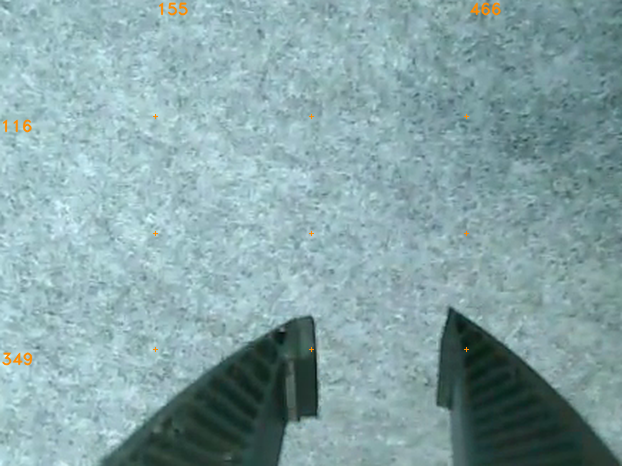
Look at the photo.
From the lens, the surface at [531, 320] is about 203 mm away.
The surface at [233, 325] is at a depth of 216 mm.
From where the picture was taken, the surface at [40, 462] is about 240 mm away.
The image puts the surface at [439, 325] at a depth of 207 mm.
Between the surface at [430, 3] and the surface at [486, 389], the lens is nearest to the surface at [486, 389].
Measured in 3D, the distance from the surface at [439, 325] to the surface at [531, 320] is 29 mm.
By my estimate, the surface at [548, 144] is 185 mm from the camera.
